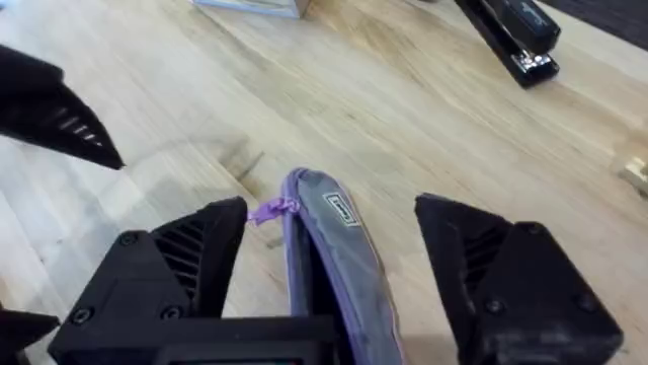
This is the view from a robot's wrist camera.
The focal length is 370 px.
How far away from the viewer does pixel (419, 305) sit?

Pixel (419, 305) sits about 34.5 cm away.

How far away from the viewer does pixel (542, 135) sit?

Pixel (542, 135) sits about 38.5 cm away.

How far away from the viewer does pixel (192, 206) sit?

Pixel (192, 206) sits about 42.9 cm away.

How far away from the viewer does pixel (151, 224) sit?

Pixel (151, 224) sits about 43.1 cm away.

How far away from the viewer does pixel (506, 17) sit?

Pixel (506, 17) sits about 39.7 cm away.

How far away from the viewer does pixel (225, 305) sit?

Pixel (225, 305) sits about 37.9 cm away.

